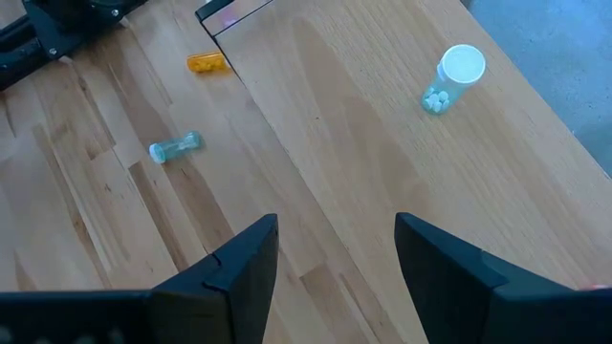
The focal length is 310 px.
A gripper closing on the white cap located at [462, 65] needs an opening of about 26 millimeters.
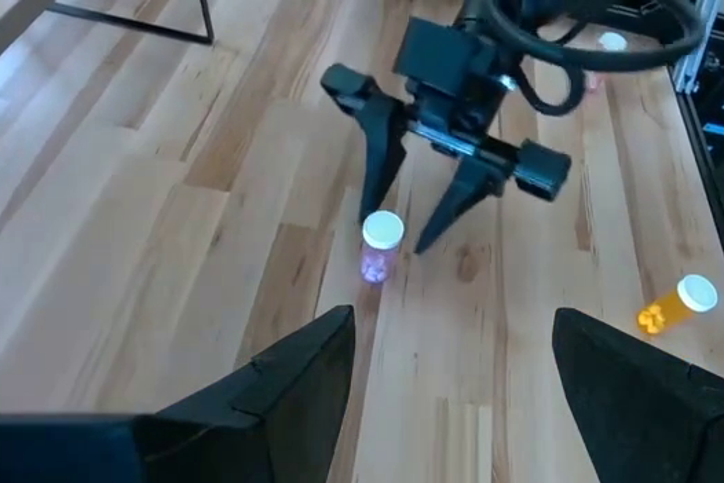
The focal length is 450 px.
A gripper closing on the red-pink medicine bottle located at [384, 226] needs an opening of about 23 millimeters.
